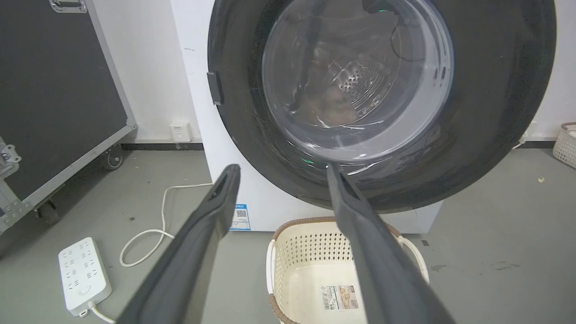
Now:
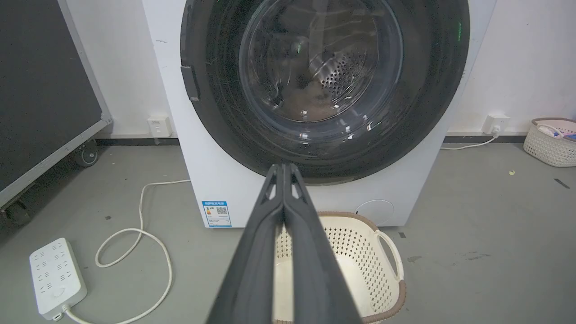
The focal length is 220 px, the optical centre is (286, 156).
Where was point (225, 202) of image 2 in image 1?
[245, 205]
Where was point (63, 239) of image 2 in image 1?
[89, 238]
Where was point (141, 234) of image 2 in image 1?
[163, 235]
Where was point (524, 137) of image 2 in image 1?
[553, 142]
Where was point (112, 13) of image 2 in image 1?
[139, 25]
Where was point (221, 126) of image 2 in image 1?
[244, 130]
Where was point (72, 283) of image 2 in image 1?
[98, 281]
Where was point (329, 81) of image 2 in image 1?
[347, 86]
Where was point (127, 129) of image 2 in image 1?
[150, 135]
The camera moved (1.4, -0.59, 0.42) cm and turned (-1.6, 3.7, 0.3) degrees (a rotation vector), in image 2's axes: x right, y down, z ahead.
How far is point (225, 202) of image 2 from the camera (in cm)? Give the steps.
Same point in image 1: (245, 205)
Lens distortion: small
Corrected for the turn = (245, 205) rotated by (1.6, -3.7, -0.3) degrees = (231, 199)
Shift in x = 231 - 225 = 6 px, too small to triangulate
Depth: about 61.2 cm
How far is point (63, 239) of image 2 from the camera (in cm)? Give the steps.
Same point in image 1: (89, 238)
Lens distortion: too large to triangulate
Depth: about 64.1 cm
